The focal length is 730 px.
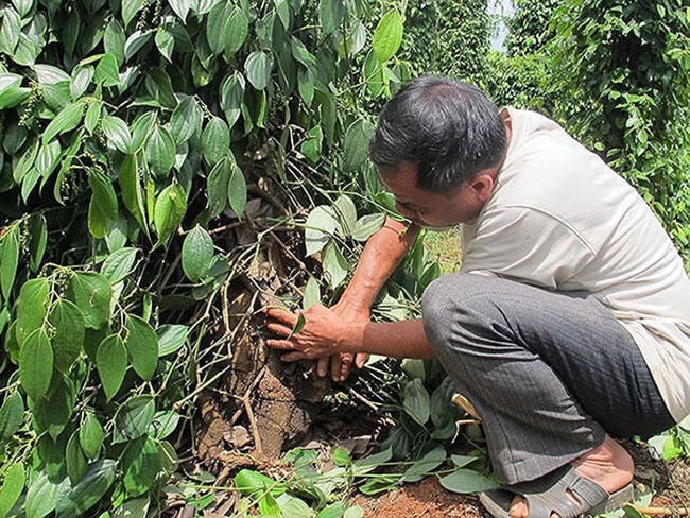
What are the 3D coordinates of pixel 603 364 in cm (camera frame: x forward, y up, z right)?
(107, -15, 38)

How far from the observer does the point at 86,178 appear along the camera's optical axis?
123 cm

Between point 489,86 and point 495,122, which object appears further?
point 489,86

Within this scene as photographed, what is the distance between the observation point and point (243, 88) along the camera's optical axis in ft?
4.06

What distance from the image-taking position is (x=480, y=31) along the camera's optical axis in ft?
25.6

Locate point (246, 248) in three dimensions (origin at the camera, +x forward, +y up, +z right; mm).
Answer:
(1359, 19, -182)

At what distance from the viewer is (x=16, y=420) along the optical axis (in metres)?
1.06

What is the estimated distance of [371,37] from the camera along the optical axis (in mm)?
1542

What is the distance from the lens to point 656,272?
1.12m

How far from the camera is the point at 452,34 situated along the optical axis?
24.0 feet

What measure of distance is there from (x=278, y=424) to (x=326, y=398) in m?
0.11

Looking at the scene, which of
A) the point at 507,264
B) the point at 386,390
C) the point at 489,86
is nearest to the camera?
the point at 507,264

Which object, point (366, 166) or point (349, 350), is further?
point (366, 166)

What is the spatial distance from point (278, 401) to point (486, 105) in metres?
0.64

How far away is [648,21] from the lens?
2850 millimetres

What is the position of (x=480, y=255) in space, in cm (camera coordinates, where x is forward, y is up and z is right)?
(111, 1, 20)

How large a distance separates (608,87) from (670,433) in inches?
79.2

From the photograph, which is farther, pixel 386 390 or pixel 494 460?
pixel 386 390

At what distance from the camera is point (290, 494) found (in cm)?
123

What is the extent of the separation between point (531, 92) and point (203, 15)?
257 inches

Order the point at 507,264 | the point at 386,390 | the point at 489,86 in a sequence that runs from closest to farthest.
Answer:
the point at 507,264
the point at 386,390
the point at 489,86

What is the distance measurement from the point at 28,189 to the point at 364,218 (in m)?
0.61

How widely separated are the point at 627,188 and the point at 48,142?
885 millimetres
